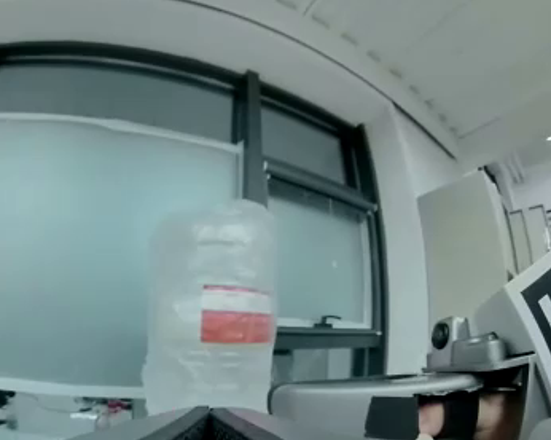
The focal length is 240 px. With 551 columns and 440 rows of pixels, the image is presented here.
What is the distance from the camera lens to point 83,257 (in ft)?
2.41

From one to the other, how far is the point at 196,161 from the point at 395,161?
1255 mm

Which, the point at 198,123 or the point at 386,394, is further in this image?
the point at 198,123

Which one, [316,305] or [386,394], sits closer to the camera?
[386,394]

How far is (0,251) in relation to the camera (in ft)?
1.81

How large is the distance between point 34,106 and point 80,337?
1242 millimetres

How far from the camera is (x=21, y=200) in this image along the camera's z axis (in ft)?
2.19

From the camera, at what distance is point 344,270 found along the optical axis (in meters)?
1.43

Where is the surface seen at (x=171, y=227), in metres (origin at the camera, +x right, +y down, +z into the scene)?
(-0.189, 0.007, 0.421)

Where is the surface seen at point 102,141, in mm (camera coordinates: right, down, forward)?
(-759, -417, 952)

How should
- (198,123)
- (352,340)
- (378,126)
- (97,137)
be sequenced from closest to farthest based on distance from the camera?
(97,137) → (352,340) → (198,123) → (378,126)

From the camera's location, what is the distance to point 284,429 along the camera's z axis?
70 mm

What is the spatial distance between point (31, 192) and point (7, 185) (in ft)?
0.42

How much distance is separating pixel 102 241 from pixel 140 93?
0.93 meters

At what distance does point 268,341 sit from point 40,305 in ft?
2.86

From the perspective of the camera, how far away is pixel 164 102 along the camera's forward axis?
1.28 metres

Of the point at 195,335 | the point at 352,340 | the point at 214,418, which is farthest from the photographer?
the point at 352,340

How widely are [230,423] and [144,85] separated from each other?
1649 mm

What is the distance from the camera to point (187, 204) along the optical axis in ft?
3.48

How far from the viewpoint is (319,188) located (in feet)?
4.60

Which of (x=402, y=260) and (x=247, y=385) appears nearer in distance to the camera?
(x=247, y=385)

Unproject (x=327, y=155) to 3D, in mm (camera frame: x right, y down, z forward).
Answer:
(380, -471, 1860)

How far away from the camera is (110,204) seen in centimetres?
87.0
